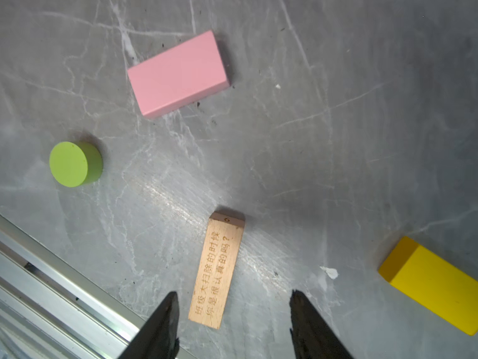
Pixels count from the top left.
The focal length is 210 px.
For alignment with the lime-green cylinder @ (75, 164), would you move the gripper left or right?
left
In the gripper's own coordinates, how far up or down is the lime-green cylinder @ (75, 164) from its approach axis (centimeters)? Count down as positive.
-3.0
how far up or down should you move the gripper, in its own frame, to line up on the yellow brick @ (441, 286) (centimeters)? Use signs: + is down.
2.6
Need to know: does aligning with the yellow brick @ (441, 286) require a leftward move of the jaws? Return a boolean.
False
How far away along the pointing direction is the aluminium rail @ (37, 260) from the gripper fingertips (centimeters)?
7.5
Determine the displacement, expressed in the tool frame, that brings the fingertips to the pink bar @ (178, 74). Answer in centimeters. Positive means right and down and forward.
[-3.4, -8.4, 8.7]
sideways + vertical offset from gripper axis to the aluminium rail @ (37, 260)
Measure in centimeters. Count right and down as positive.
[-16.9, 5.2]
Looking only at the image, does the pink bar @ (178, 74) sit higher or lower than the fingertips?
Higher
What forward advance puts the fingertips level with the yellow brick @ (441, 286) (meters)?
0.027
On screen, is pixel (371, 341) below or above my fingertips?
Below
